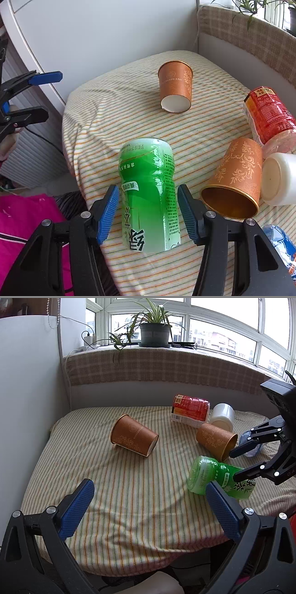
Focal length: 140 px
- range to the green cup at (149, 193): 12 centimeters
- range to the striped table at (110, 118): 26 centimeters
- range to the spot at pixel (180, 194): 11 centimeters
- range to the spot at pixel (237, 107): 23 centimeters
- range to the spot at pixel (140, 128): 24 centimeters
- range to the spot at pixel (225, 141): 20 centimeters
- distance from the striped table at (110, 118) to the green cup at (149, 193): 19 centimeters
- measured depth of the spot at pixel (44, 136): 67 centimeters
